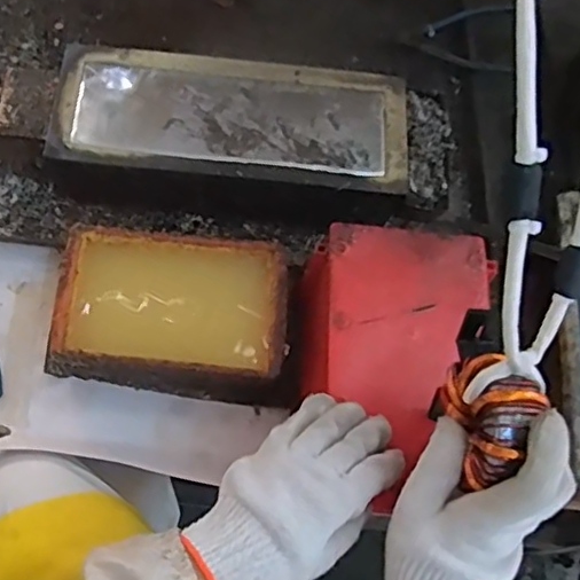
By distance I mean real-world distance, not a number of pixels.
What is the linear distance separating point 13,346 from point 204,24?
0.455 meters

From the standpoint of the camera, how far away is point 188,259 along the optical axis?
61.7cm

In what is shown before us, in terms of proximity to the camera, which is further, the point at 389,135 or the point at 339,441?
the point at 389,135

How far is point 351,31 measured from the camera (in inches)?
33.67

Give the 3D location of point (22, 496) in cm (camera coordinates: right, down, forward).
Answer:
(-21.5, 16.6, 50.3)

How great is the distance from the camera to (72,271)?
1.915 feet

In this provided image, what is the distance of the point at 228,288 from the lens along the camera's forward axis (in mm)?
608

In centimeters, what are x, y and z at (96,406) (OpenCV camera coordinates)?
(-18.0, 10.8, 59.7)

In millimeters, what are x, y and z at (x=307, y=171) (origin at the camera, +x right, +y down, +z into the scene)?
(12, -109, 648)

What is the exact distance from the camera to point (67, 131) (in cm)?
62.5

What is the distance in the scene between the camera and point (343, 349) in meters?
0.543

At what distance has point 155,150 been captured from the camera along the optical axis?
24.93 inches

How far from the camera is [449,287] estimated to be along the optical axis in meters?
0.586

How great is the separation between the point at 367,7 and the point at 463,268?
437mm

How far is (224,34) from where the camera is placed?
2.691ft

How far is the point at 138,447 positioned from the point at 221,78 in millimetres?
373

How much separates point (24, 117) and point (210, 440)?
360mm

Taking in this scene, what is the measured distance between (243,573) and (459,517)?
136mm

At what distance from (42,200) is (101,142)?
103 mm
